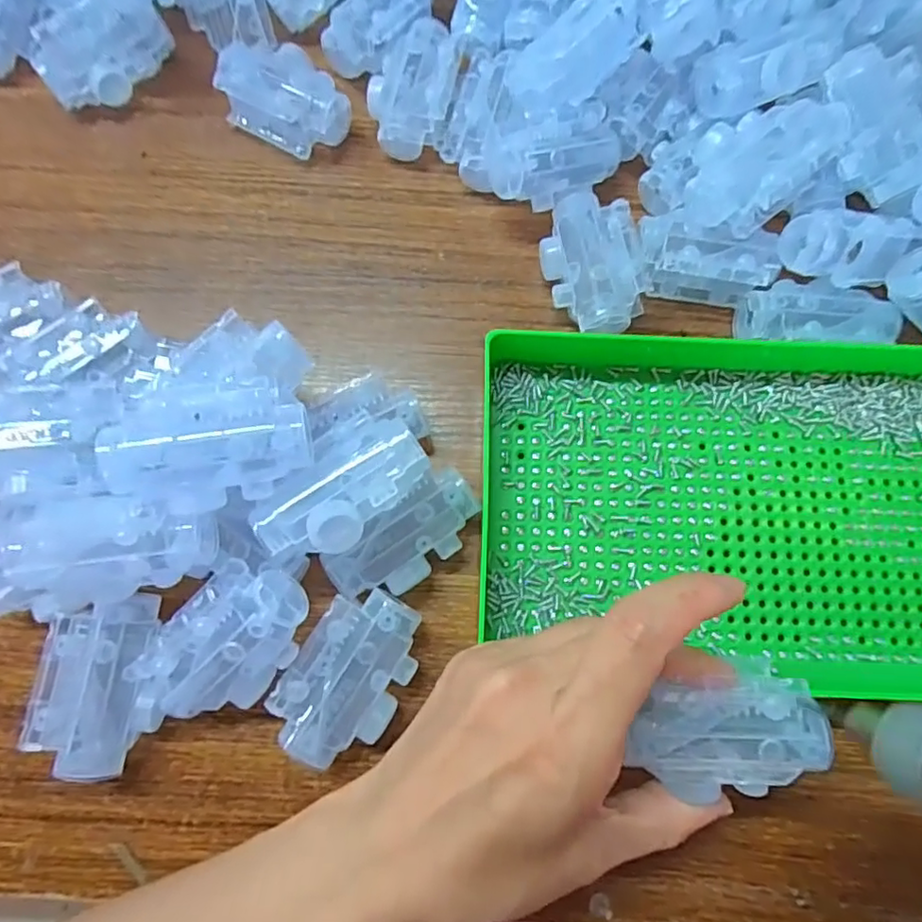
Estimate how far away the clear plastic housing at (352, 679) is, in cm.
24.0
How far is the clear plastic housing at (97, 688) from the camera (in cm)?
23.5
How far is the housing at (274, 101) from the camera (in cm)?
30.6
